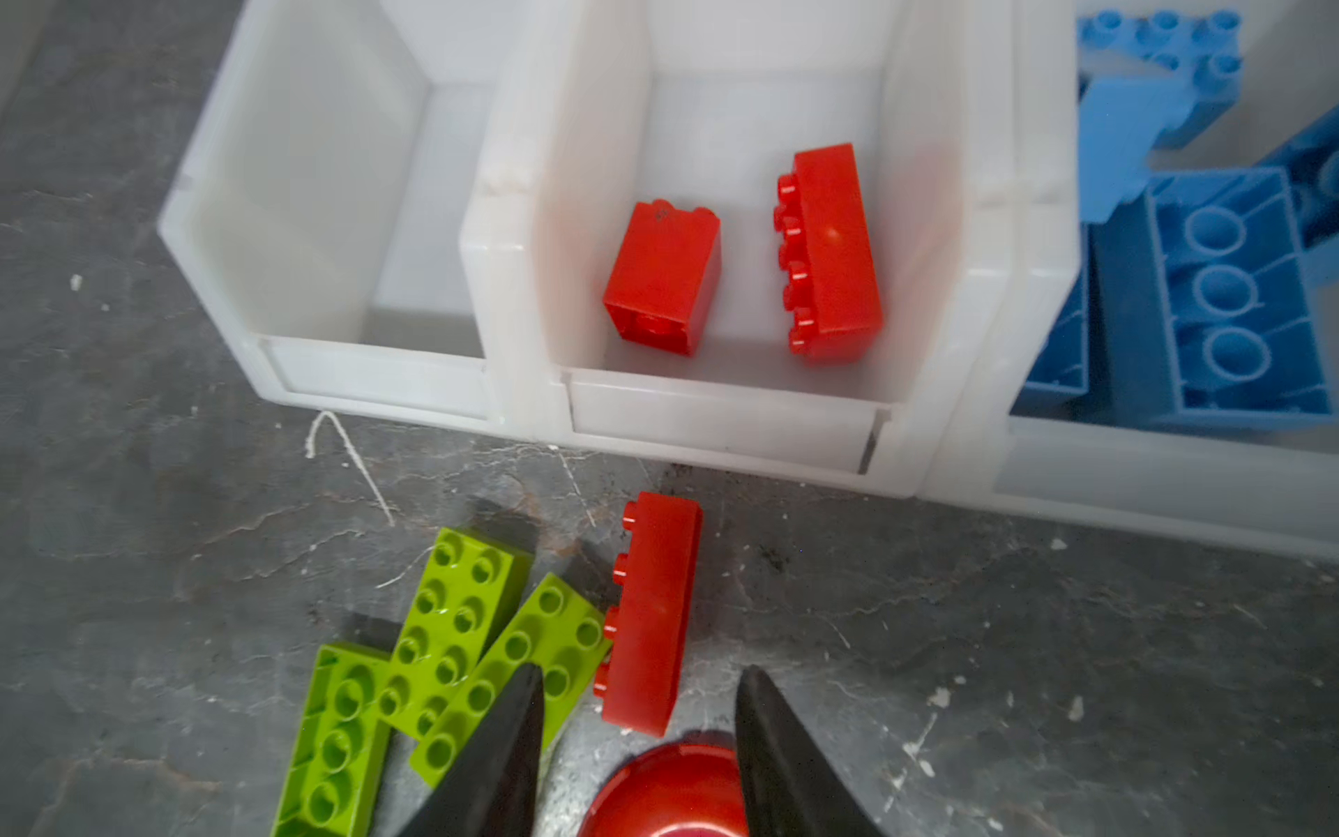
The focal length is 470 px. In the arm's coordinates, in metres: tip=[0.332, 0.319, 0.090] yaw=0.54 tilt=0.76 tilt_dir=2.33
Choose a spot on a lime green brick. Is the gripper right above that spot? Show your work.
Lime green brick: at (332, 782)
Where the gripper would land: (669, 645)
Offset right in the image ≈ -0.125 m
Offset up in the image ≈ -0.049 m
Image right, in the arm's axes = (cos(yaw), sin(yaw)) = (cos(0.54), sin(0.54)) = (0.858, 0.514)
Image up, in the arm's axes = (-sin(yaw), cos(yaw)) = (-0.514, 0.858)
Move = offset right × image right + offset up × image up = -0.125 × (0.858, 0.514) + (-0.049) × (-0.514, 0.858) = (-0.082, -0.106) m
Target = tip + move = (0.332, 0.319) + (-0.082, -0.106) = (0.250, 0.213) m
Length of the move = √((-0.082)² + (-0.106)²) = 0.134 m
Lined up (within 0.02 m)? 0.134 ≥ 0.02, so no
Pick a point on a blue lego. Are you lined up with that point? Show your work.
Blue lego: at (1197, 277)
Where the gripper would land: (669, 645)
Offset right in the image ≈ 0.141 m
Offset up in the image ≈ 0.087 m
Image right, in the arm's axes = (cos(yaw), sin(yaw)) = (cos(0.54), sin(0.54)) = (0.858, 0.514)
Image up, in the arm's axes = (-sin(yaw), cos(yaw)) = (-0.514, 0.858)
Move = offset right × image right + offset up × image up = 0.141 × (0.858, 0.514) + 0.087 × (-0.514, 0.858) = (0.076, 0.147) m
Target = tip + move = (0.332, 0.319) + (0.076, 0.147) = (0.408, 0.466) m
Length of the move = √(0.076² + 0.147²) = 0.165 m
Lined up (within 0.02 m)? 0.165 ≥ 0.02, so no
